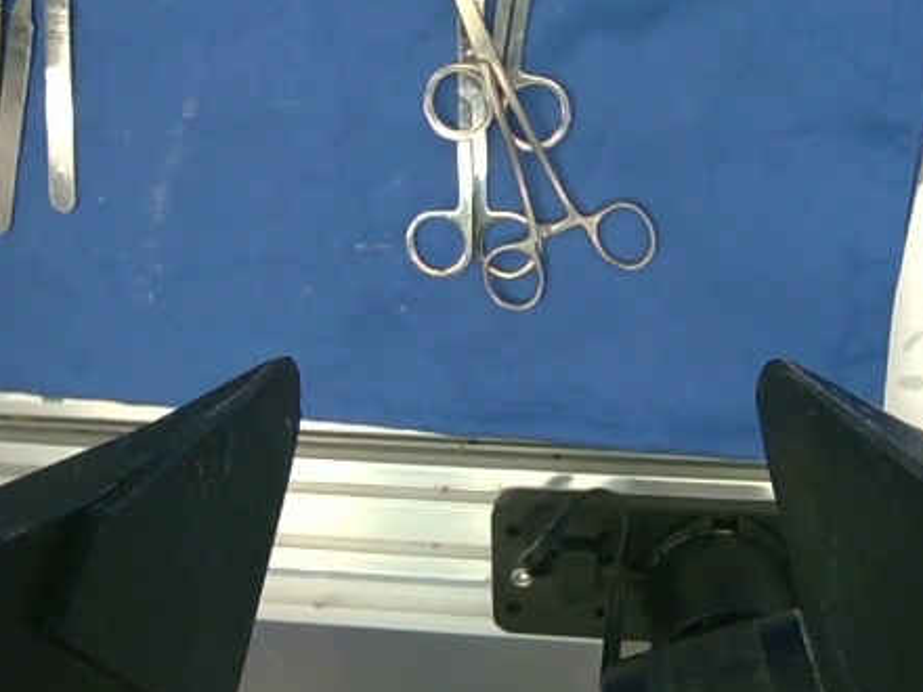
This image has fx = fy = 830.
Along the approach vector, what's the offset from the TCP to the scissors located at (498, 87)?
Ignoring sideways offset, the scissors located at (498, 87) are ahead of the fingertips along the approach axis by 17.3 cm.
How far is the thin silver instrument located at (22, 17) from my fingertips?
The gap from the gripper tips to the thin silver instrument located at (22, 17) is around 28.7 cm.
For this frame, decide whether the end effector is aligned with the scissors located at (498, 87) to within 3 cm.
no
